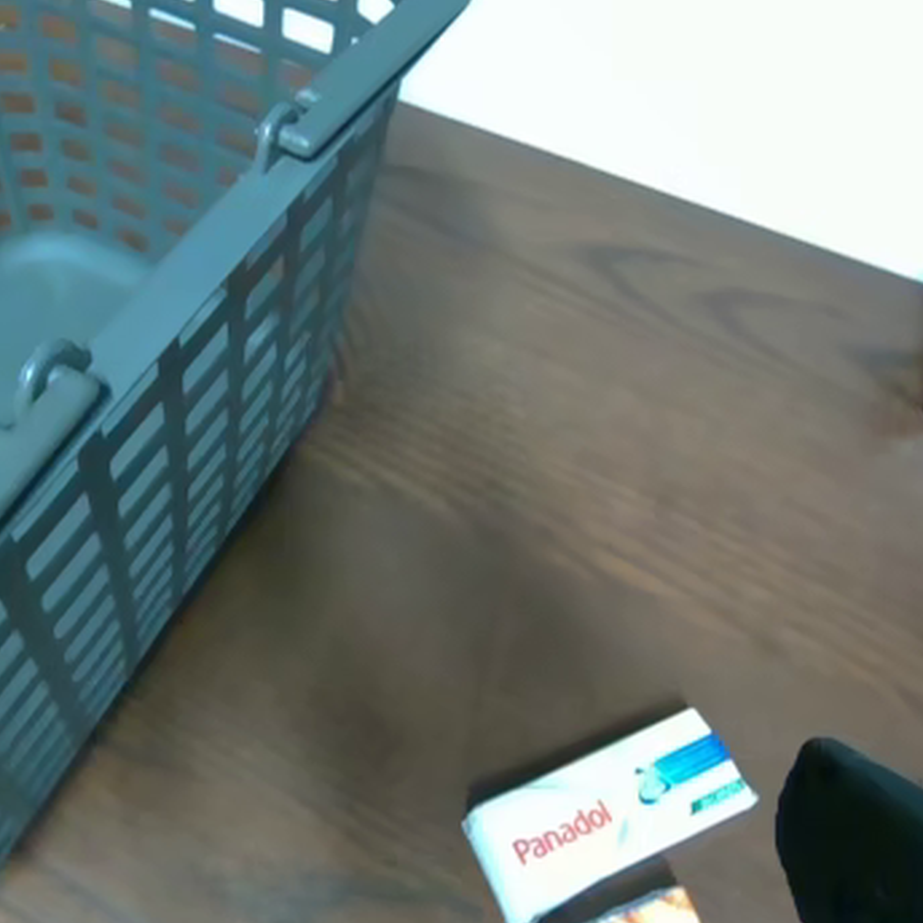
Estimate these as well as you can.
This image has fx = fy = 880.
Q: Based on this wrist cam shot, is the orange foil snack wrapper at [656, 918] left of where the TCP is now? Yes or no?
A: no
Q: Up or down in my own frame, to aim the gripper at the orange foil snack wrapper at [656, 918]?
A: down
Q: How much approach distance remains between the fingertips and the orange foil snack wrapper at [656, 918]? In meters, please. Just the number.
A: 0.180
